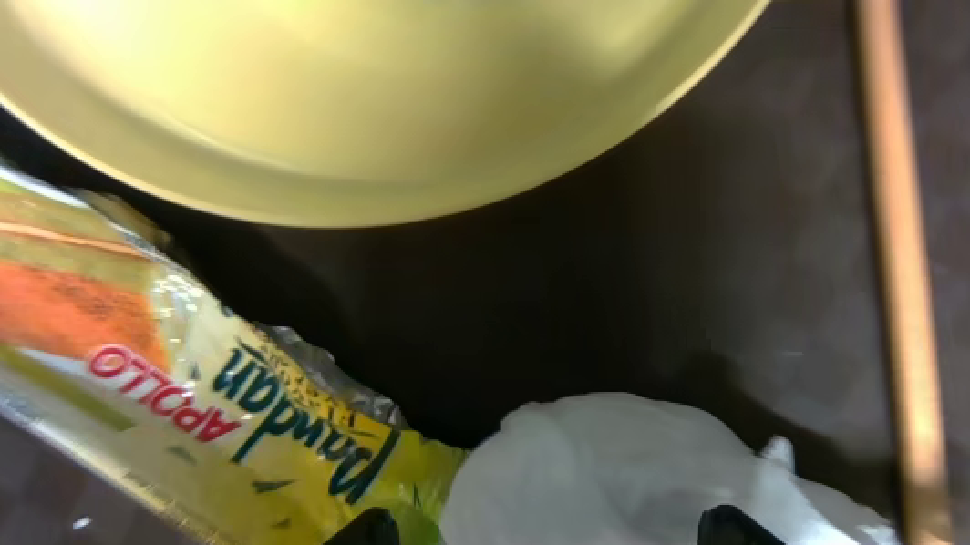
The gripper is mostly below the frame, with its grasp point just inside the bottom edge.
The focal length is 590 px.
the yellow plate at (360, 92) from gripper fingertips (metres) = 0.094
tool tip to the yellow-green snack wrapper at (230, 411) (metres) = 0.070
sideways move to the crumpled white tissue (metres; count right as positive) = 0.013
